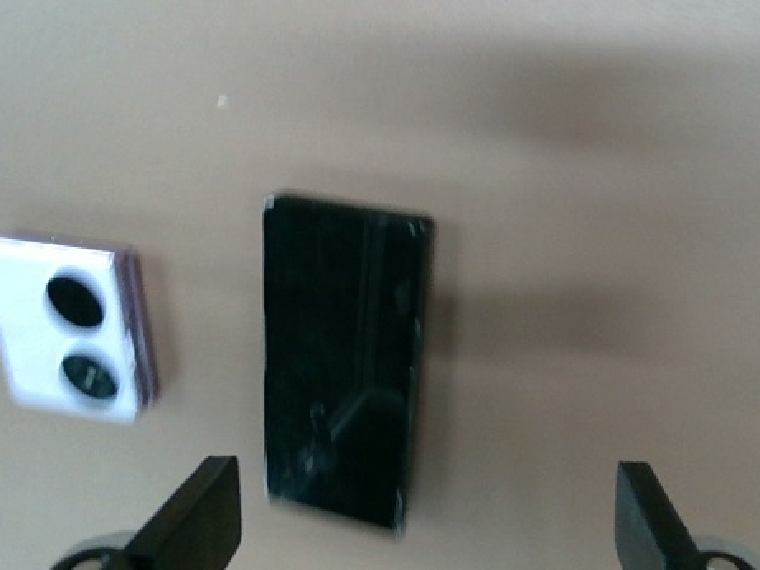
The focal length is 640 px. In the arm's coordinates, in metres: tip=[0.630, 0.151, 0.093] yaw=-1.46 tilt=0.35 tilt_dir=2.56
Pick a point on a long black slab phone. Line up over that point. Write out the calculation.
Long black slab phone: at (347, 359)
Where the gripper would land: (501, 301)
Gap right in the image ~ -0.064 m
Gap up in the image ~ -0.028 m
Image right, in the arm's axes = (cos(yaw), sin(yaw)) = (cos(-1.46), sin(-1.46)) = (0.111, -0.994)
Image up, in the arm's axes = (-sin(yaw), cos(yaw)) = (0.994, 0.111)
Move = gap right * image right + gap up * image up = -0.064 * (0.111, -0.994) + (-0.028) * (0.994, 0.111) = (-0.035, 0.061) m
New position = tip + move = (0.630, 0.151) + (-0.035, 0.061) = (0.595, 0.212) m
Length of the move = sqrt((-0.035)**2 + 0.061**2) = 0.070 m
Lined up before the move (within 0.02 m)? 0.070 >= 0.02, so no
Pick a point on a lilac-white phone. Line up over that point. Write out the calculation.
Lilac-white phone: at (68, 323)
Where the gripper would land: (501, 301)
Gap right in the image ~ -0.205 m
Gap up in the image ~ -0.026 m
Image right, in the arm's axes = (cos(yaw), sin(yaw)) = (cos(-1.46), sin(-1.46)) = (0.111, -0.994)
Image up, in the arm's axes = (-sin(yaw), cos(yaw)) = (0.994, 0.111)
Move = gap right * image right + gap up * image up = -0.205 * (0.111, -0.994) + (-0.026) * (0.994, 0.111) = (-0.049, 0.201) m
New position = tip + move = (0.630, 0.151) + (-0.049, 0.201) = (0.581, 0.352) m
Length of the move = sqrt((-0.049)**2 + 0.201**2) = 0.207 m
Lined up before the move (within 0.02 m)? 0.207 >= 0.02, so no
